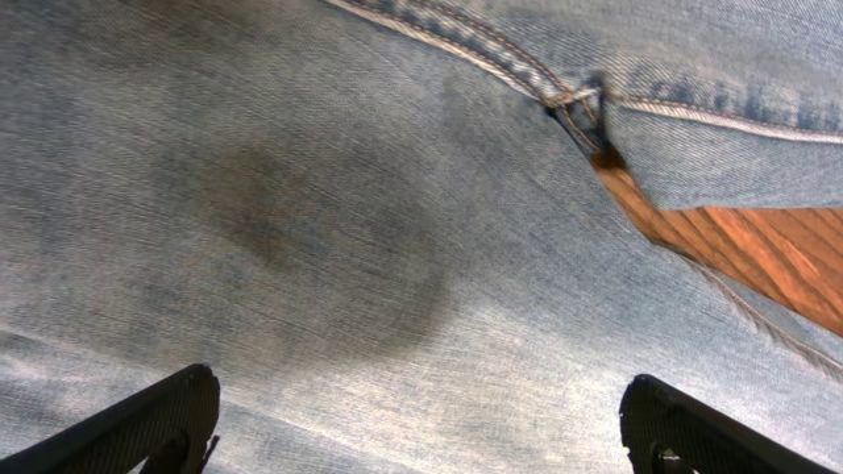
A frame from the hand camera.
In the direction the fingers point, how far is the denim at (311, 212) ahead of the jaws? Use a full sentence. The approach depth from the fingertips to the denim at (311, 212) is about 0.051 m.
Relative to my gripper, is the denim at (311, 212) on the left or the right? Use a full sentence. Relative to the end effector, the denim at (311, 212) falls on the left.
